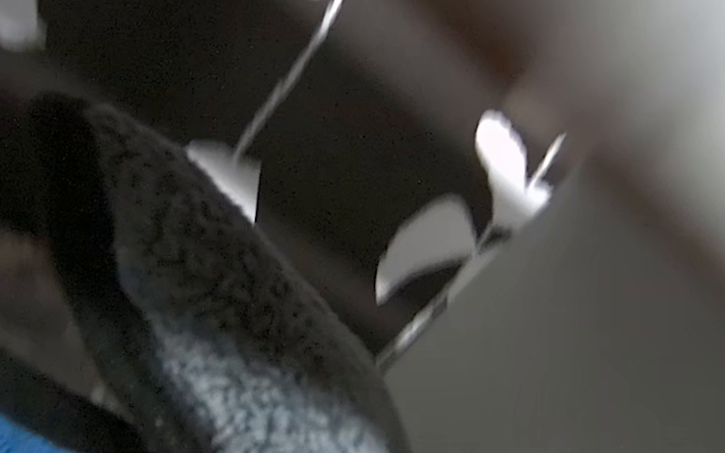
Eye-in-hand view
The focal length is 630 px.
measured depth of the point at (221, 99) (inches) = 15.7
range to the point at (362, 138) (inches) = 16.9
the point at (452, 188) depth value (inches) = 18.3
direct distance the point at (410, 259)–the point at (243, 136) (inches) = 6.2
